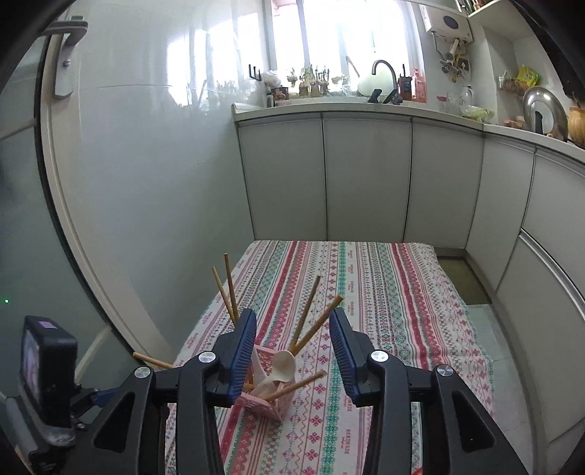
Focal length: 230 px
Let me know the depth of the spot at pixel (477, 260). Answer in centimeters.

approx. 89.0 cm

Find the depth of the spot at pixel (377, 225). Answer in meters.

approx. 1.076 m

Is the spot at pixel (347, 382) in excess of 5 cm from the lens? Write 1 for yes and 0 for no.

1

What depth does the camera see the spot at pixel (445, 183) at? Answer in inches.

approx. 34.4 in

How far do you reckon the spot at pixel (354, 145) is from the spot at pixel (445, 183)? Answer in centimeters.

approx. 48.5 cm

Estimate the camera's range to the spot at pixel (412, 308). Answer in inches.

approx. 17.5 in

